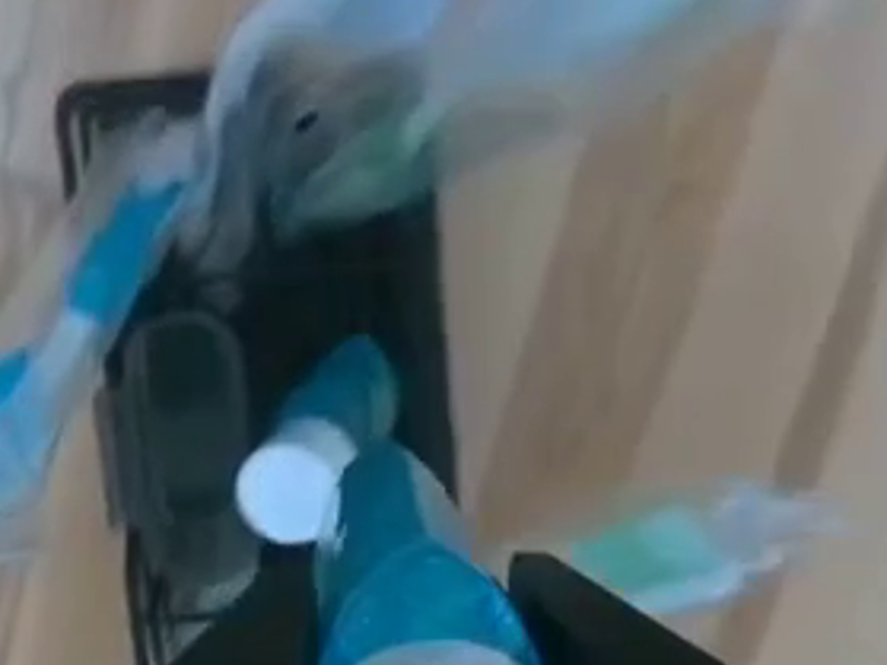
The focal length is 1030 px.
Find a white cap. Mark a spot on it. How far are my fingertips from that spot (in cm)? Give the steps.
Where the fingertips would meet: at (420, 587), depth ≈ 11.0 cm
White cap: at (287, 488), depth ≈ 22.0 cm
Ahead = object depth − fingertip depth = 22.0 − 11.0 = 11.0 cm
Right of the fingertips ≈ -1.8 cm
Down from the fingertips ≈ -0.2 cm
Straight-line distance = √(ahead² + right² + down²) = √(11.0² + (-1.8)² + (-0.2)²) = 11.1 cm
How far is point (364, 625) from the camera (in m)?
0.087
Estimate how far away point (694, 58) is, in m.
0.300
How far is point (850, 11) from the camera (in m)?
0.299
